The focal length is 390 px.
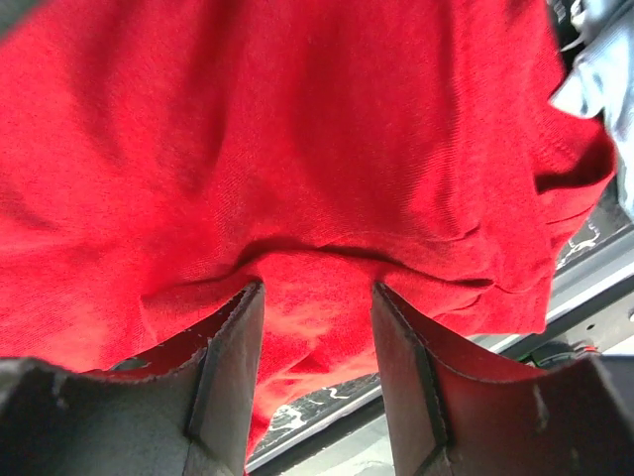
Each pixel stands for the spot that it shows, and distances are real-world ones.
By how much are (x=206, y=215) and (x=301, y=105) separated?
4.9 cm

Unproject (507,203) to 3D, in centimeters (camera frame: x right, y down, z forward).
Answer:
(7.9, -1.6, 16.3)

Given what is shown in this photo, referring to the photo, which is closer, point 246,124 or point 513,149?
point 246,124

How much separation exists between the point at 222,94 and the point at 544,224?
0.146m

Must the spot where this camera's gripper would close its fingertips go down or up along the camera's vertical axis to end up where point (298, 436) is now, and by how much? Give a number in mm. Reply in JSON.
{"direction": "down", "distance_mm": 122}

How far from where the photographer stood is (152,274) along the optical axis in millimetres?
143

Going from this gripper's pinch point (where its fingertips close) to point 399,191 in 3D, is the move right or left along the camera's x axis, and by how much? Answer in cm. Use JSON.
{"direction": "right", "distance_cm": 2.6}

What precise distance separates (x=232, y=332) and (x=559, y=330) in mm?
252

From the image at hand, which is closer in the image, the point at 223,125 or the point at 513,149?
the point at 223,125

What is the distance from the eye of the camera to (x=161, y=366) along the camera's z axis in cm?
7.4

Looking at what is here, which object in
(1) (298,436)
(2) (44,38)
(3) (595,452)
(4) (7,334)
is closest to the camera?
(3) (595,452)

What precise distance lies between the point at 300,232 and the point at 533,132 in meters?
0.106

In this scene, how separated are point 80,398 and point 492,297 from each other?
0.610 ft

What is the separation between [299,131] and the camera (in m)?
0.118

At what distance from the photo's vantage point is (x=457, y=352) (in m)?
0.081

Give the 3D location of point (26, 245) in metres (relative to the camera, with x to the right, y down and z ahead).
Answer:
(-0.094, 0.001, 0.123)

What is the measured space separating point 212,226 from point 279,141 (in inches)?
1.48

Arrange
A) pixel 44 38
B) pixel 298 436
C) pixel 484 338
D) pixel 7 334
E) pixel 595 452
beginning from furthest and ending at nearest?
pixel 298 436, pixel 484 338, pixel 7 334, pixel 44 38, pixel 595 452

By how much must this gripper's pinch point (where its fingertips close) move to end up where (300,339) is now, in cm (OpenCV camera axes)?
(-0.7, 2.4, 2.3)

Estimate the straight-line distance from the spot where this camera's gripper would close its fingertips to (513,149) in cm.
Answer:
9.5

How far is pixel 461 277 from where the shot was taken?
0.148 m

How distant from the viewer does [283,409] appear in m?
0.243

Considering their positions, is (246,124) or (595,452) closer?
(595,452)

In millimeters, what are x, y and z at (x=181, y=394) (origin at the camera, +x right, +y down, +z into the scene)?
(-23, 25, 63)

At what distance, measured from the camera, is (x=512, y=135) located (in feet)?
0.478

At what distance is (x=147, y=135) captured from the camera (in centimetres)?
11.4

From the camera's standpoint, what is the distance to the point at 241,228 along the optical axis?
133 mm
